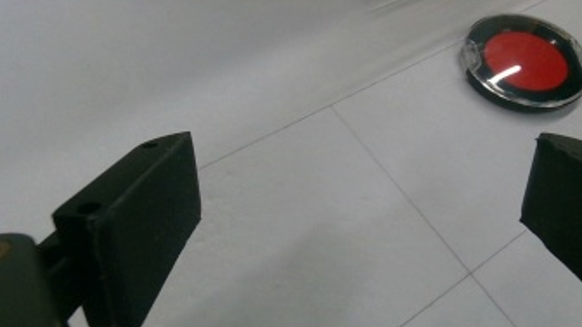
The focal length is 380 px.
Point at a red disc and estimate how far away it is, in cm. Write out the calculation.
Pixel: (525, 61)
Endpoints: (485, 51), (566, 71)
Apparent span = sqrt((566 - 485)^2 + (71 - 51)^2) = 83 px
Real span: about 4.0 cm
Depth = focal length * real span / apparent span = 380 * 4.0 / 83 = 18.3 cm
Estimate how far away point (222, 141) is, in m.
0.159
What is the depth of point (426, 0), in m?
0.212
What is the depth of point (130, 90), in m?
0.170
